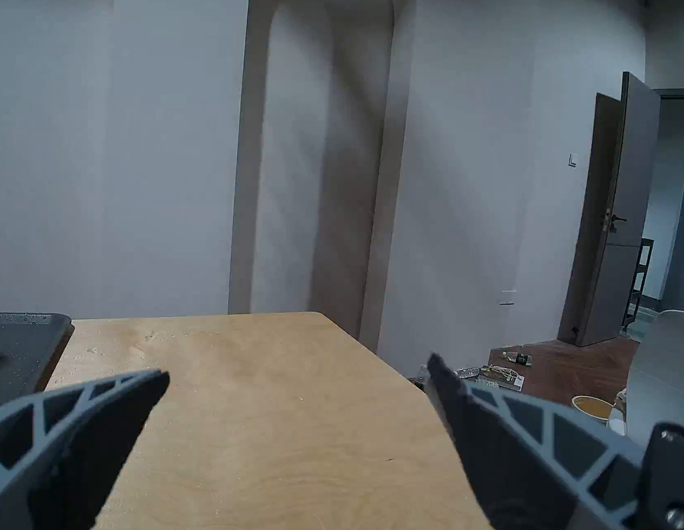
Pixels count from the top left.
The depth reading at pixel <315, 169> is 1.91 meters.
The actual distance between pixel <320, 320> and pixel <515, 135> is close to 2.00 meters.
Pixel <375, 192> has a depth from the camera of 2.10 meters.
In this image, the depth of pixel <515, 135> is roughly 2.24 meters.
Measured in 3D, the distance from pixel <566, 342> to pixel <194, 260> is 2.96 meters.
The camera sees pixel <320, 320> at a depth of 0.72 meters.
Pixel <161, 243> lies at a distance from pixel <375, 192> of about 1.12 meters.
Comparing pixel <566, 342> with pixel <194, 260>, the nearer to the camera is pixel <194, 260>.
